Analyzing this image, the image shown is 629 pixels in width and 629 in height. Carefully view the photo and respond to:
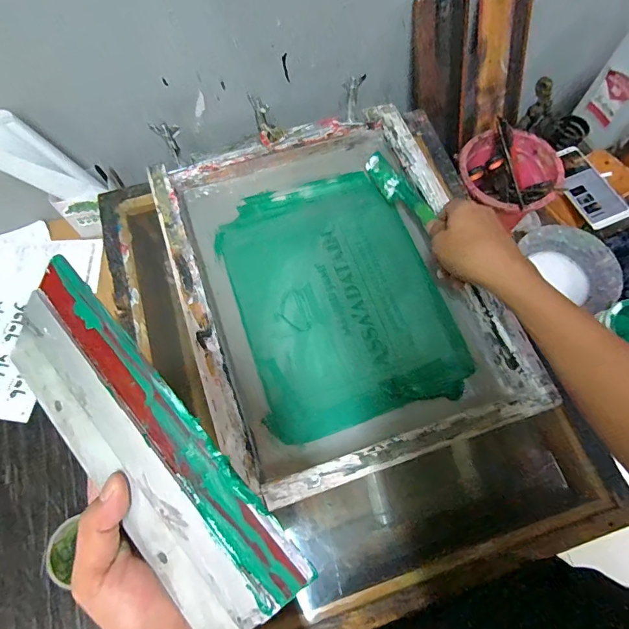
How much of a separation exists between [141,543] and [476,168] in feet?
2.094

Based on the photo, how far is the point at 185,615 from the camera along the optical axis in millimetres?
236

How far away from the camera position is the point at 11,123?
52.3 centimetres

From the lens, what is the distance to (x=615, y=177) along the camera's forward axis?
702mm

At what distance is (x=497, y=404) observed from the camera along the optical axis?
421 mm

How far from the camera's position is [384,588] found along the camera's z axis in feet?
1.343

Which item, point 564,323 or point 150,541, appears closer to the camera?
point 150,541

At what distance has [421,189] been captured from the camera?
0.523 meters

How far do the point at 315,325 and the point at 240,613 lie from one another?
316 mm

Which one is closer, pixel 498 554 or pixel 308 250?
pixel 498 554

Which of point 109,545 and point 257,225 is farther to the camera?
point 257,225

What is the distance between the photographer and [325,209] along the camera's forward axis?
55.3cm

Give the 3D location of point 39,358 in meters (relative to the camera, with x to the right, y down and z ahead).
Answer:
(-0.187, 0.030, 0.272)

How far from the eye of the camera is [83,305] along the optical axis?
246 mm

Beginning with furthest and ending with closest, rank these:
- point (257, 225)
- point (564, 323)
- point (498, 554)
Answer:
point (257, 225) → point (498, 554) → point (564, 323)

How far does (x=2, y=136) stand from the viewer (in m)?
0.527

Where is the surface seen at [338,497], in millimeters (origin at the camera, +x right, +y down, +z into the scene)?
(30, 228, 500)

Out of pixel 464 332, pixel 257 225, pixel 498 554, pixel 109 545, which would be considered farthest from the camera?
pixel 257 225

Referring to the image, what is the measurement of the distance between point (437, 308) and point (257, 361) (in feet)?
0.762

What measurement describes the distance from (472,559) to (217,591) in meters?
0.312

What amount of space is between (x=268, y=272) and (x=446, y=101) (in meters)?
0.433

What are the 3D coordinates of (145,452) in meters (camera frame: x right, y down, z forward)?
(-0.099, 0.081, 0.233)

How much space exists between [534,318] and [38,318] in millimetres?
390
